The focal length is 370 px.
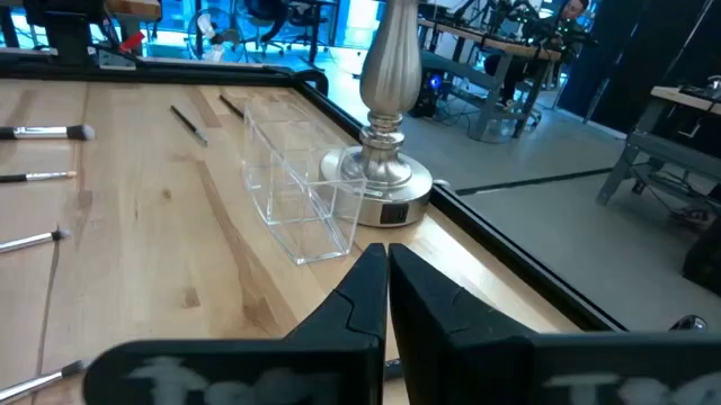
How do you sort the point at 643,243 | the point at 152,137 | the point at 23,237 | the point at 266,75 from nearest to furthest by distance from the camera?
the point at 23,237, the point at 152,137, the point at 266,75, the point at 643,243

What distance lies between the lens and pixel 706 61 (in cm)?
344.2

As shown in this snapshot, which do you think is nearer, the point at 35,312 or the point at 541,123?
the point at 35,312

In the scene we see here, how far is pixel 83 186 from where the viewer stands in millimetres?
349

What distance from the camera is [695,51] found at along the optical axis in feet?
11.467

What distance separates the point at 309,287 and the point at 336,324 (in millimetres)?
243

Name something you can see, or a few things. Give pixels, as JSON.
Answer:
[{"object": "small clear box-shaped container", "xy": [300, 185]}]

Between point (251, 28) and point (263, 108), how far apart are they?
3.959 metres

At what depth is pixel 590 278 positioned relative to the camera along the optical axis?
1795mm

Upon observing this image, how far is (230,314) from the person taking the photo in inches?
10.26

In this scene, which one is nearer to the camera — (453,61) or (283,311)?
(283,311)

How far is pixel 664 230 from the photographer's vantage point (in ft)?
7.827

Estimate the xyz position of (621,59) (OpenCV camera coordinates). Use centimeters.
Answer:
(290.9, -154.7, 399.4)

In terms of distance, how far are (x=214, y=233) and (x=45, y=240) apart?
0.125m

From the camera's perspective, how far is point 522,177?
2.721 meters

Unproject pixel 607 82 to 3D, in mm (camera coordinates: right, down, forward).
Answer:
(2856, -1331, 4137)

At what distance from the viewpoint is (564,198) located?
8.356 ft

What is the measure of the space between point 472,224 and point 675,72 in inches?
182.67
